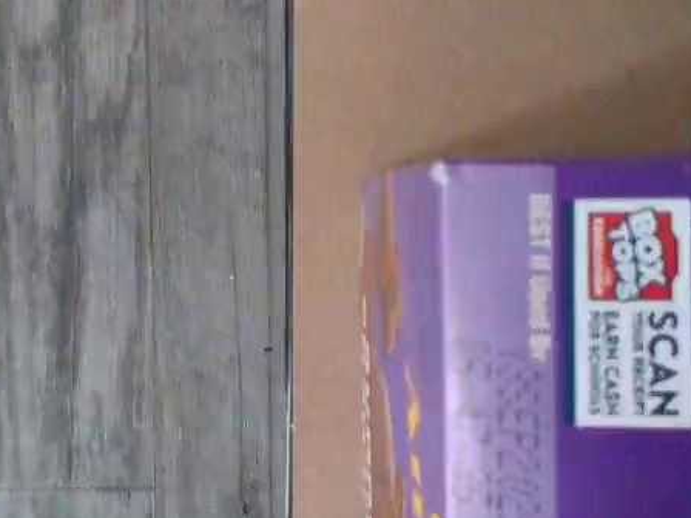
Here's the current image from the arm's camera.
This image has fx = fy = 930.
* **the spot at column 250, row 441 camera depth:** 381 millimeters
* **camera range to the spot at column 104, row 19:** 368 millimeters
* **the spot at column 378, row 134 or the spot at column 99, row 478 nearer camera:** The spot at column 378, row 134
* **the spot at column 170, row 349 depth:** 378 millimeters
